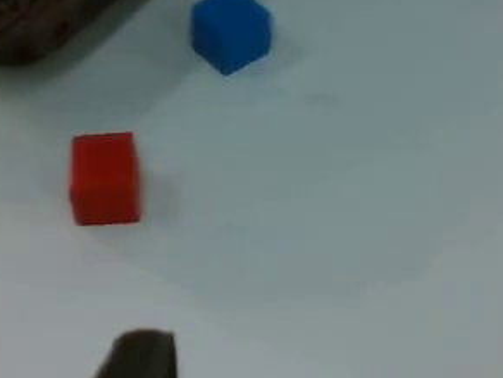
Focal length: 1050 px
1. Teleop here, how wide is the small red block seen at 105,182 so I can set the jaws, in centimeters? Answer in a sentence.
A gripper closing on the small red block seen at 105,182 needs an opening of about 3 cm.
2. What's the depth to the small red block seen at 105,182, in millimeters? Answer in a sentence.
The distance between the lens and the small red block seen at 105,182 is 450 mm.
